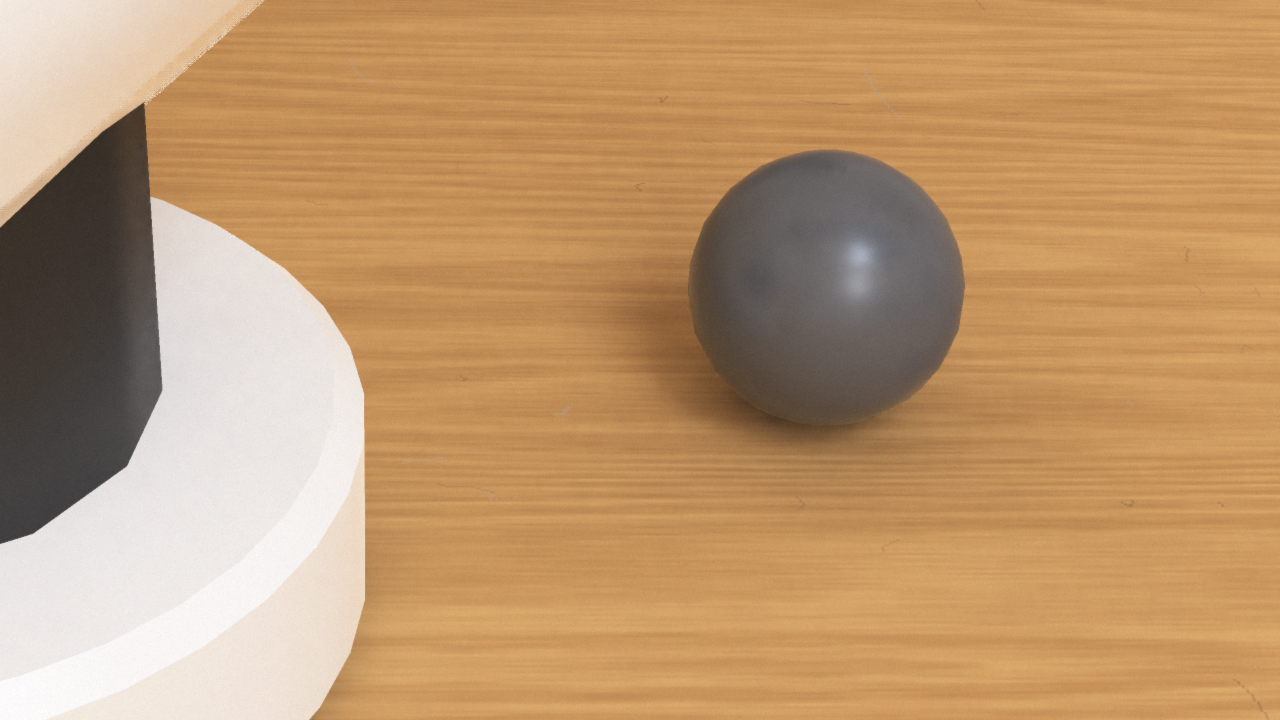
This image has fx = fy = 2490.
What depth would a depth sensor at the camera report for the ball seen at <826, 287>?
approximately 36.6 cm

How far off is the spot at pixel <763, 699> from whoever took this picture?
approximately 34.0 cm

depth from camera for the spot at pixel <271, 242>
approximately 42.9 cm

I'd like the distance from the camera to the spot at pixel <807, 159>.
approximately 37.9 cm

The spot at pixel <727, 318> or the spot at pixel <749, 164>, farther from camera?
the spot at pixel <749, 164>

In this image, is the spot at pixel <672, 249> over 20 cm away from the camera? Return a boolean.
true

the depth at the spot at pixel <727, 203>?
approximately 38.0 cm

